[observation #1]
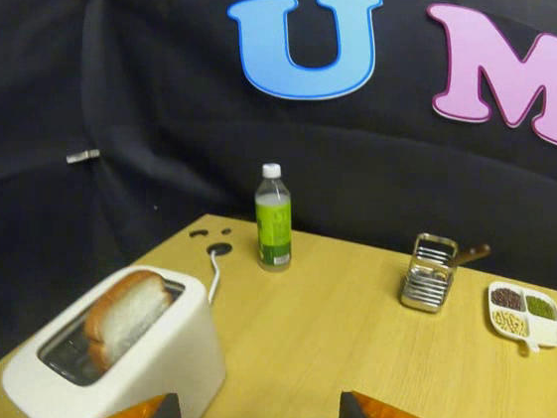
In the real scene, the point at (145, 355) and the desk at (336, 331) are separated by 324 millimetres, point to point.
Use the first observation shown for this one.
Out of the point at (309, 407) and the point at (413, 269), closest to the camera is the point at (309, 407).
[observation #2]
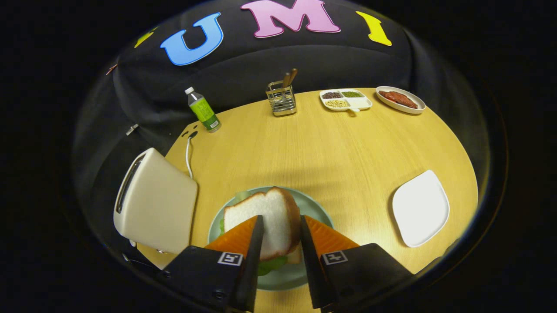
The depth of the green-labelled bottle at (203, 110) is 451 millimetres.
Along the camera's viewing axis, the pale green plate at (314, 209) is 195 millimetres out.
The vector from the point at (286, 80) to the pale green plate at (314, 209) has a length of 346 millimetres.
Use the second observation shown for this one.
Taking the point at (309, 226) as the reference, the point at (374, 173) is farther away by 106 millimetres.
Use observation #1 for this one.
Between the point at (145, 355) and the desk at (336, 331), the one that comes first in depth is the point at (145, 355).
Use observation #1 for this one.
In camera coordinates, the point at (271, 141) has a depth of 760 millimetres.
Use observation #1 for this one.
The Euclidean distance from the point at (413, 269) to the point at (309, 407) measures 314 millimetres.
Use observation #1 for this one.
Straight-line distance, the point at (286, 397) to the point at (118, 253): 877 millimetres.
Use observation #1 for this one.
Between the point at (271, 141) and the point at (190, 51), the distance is 358 millimetres.
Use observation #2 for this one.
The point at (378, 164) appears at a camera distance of 232 millimetres.
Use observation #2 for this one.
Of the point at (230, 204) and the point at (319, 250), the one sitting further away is the point at (230, 204).
